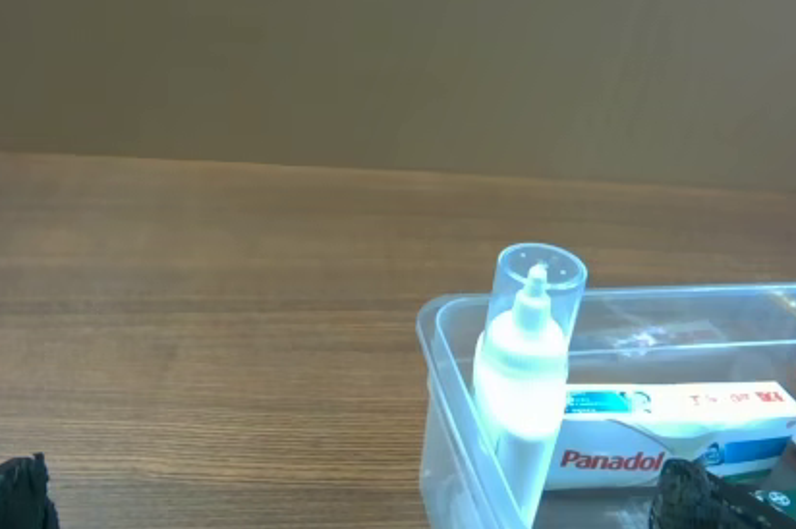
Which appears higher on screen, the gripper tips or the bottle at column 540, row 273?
The bottle at column 540, row 273
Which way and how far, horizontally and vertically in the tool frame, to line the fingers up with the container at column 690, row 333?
Right: 6.7 inches, then down: 3.8 inches
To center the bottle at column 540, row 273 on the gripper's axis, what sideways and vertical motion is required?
Right: 2.4 inches, then down: 0.8 inches
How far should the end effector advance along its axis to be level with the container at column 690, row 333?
7.8 inches
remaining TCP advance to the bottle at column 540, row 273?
4.6 inches
